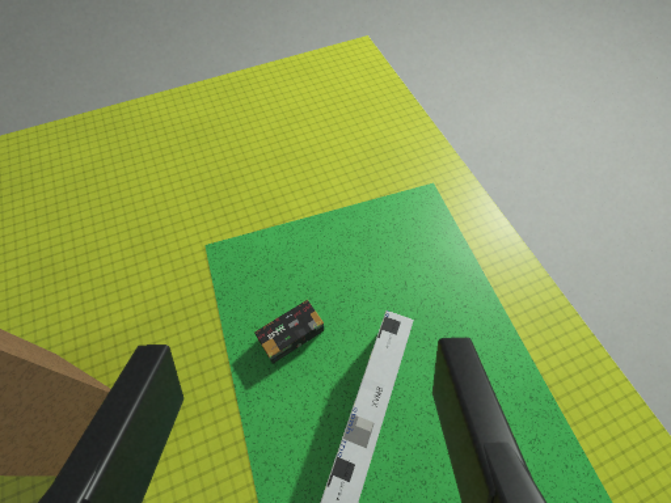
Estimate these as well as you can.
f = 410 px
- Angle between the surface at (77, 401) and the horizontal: 90°
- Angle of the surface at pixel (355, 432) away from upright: 90°
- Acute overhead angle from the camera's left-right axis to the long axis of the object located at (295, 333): 34°
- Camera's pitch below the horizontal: 61°
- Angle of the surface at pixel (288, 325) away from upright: 90°
